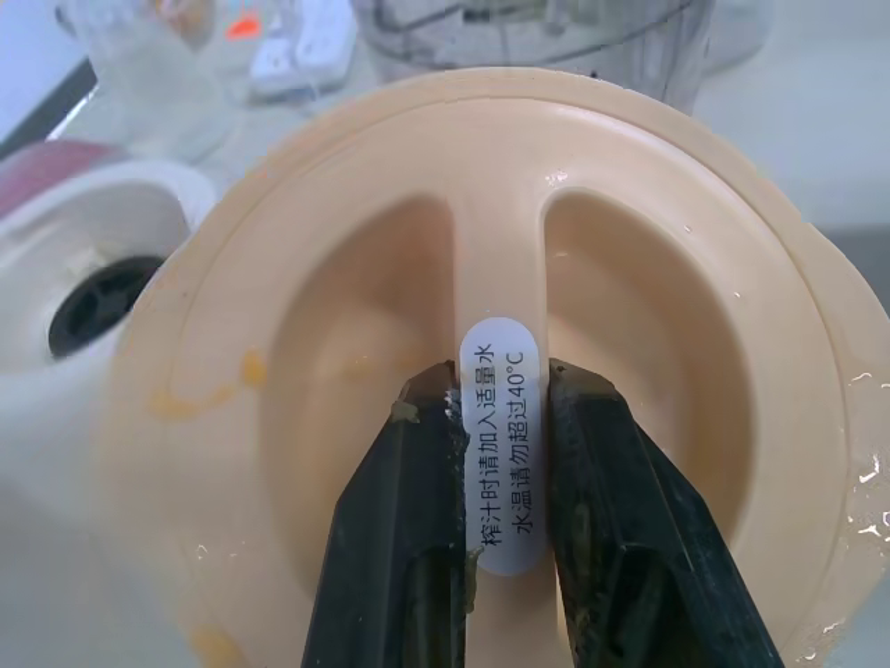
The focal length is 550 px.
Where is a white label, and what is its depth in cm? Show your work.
Pixel: (505, 466)
Endpoints: (499, 317), (508, 575)
Apparent size = sqrt((508 - 499)^2 + (575 - 317)^2) = 258 px
Actual size: about 4.0 cm
Depth = focal length * actual size / apparent size = 550 * 4.0 / 258 = 8.5 cm
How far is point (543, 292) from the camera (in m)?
0.094
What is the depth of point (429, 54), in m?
0.159
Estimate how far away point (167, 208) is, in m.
0.186
